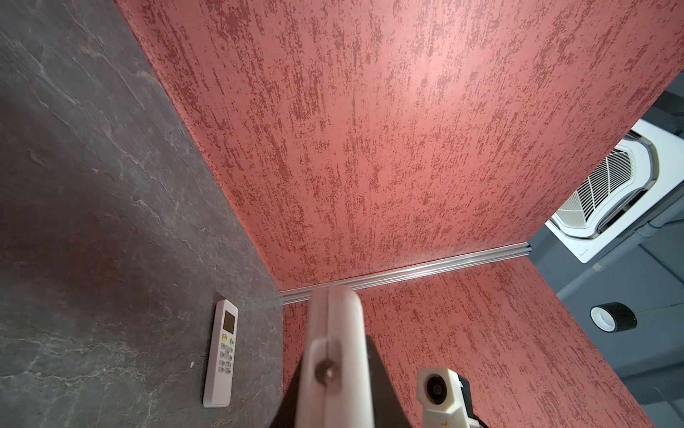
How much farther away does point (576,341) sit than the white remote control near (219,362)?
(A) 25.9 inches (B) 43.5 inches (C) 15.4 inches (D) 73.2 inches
C

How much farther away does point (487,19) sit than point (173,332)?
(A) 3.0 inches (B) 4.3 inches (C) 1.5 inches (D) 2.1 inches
A

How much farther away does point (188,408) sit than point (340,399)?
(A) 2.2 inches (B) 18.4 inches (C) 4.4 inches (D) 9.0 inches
D

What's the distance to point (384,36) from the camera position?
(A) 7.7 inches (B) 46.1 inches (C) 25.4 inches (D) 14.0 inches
D

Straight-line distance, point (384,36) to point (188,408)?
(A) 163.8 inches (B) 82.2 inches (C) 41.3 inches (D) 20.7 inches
D

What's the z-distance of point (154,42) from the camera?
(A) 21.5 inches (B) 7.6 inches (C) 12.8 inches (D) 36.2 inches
C

